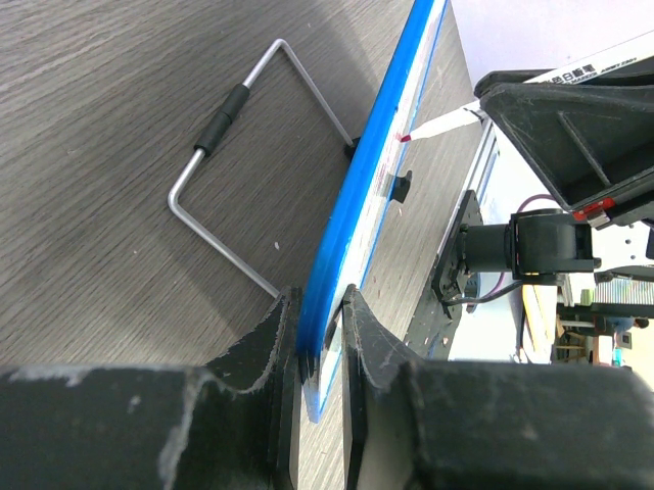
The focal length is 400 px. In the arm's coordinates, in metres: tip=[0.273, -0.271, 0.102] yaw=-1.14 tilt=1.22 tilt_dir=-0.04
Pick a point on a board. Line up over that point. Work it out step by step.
Board: pixel (345, 250)
Where the gripper would land: (180, 295)
Error right in the picture ≈ -0.036 m (measured in the arm's xy plane; from this camera angle, the point appears right of the landing spot)
Error up in the picture ≈ 0.012 m
Picture right, in the arm's axes = (cos(yaw), sin(yaw)) = (cos(-1.14), sin(-1.14)) = (0.418, -0.909)
Picture up, in the arm's axes = (-sin(yaw), cos(yaw)) = (0.909, 0.418)
Move = error right × picture right + error up × picture up = -0.036 × (0.418, -0.909) + 0.012 × (0.909, 0.418) = (-0.004, 0.038) m
Goal = tip + move = (0.273, -0.271) + (-0.004, 0.038) = (0.269, -0.233) m
Length of the move = √((-0.004)² + 0.038²) = 0.038 m
Lined up before the move (within 0.02 m)? 0.038 ≥ 0.02, so no
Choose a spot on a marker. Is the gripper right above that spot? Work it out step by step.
Marker: pixel (635, 50)
Where the gripper would land: (180, 295)
Error right in the picture ≈ 0.107 m
Error up in the picture ≈ 0.111 m
Picture right, in the arm's axes = (cos(yaw), sin(yaw)) = (cos(-1.14), sin(-1.14)) = (0.418, -0.909)
Picture up, in the arm's axes = (-sin(yaw), cos(yaw)) = (0.909, 0.418)
Move = error right × picture right + error up × picture up = 0.107 × (0.418, -0.909) + 0.111 × (0.909, 0.418) = (0.146, -0.051) m
Goal = tip + move = (0.273, -0.271) + (0.146, -0.051) = (0.419, -0.322) m
Length of the move = √(0.146² + (-0.051)²) = 0.155 m
Lined up (within 0.02 m)? 0.155 ≥ 0.02, so no
